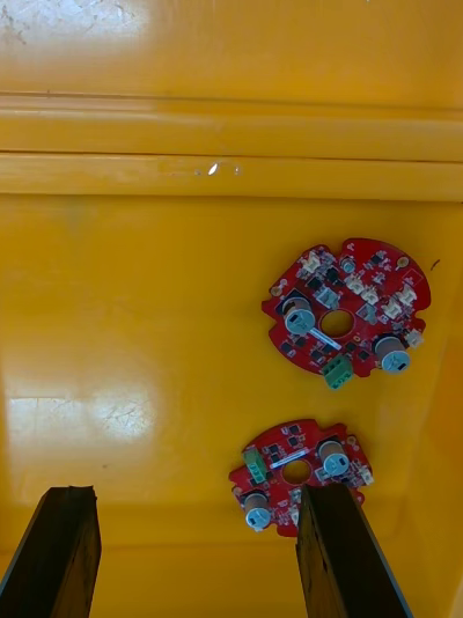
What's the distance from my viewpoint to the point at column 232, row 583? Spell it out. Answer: thirty-three centimetres
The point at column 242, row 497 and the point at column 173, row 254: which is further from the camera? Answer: the point at column 242, row 497
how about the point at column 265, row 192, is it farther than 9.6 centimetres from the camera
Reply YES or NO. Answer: YES
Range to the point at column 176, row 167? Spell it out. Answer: seventeen centimetres
